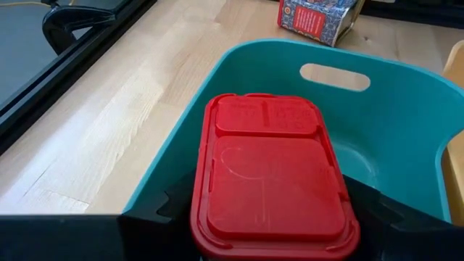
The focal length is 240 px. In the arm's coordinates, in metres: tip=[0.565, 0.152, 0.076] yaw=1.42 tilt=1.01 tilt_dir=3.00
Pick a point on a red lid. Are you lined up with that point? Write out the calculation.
Red lid: pixel (272, 174)
Spot straight below the gripper: (255, 173)
Gap right in the picture ≈ 0.003 m
Gap up in the picture ≈ -0.018 m
Picture right, in the arm's axes = (cos(yaw), sin(yaw)) = (cos(1.42), sin(1.42)) = (0.150, 0.989)
Picture up, in the arm's axes = (-sin(yaw), cos(yaw)) = (-0.989, 0.150)
Move = gap right * picture right + gap up * picture up = 0.003 * (0.150, 0.989) + (-0.018) * (-0.989, 0.150) = (0.018, 0.000) m
Target = tip + move = (0.565, 0.152) + (0.018, 0.000) = (0.583, 0.152) m
Length of the move = sqrt(0.018^2 + 0.000^2) = 0.018 m
Lined up (within 0.02 m)? 0.018 < 0.02, so yes
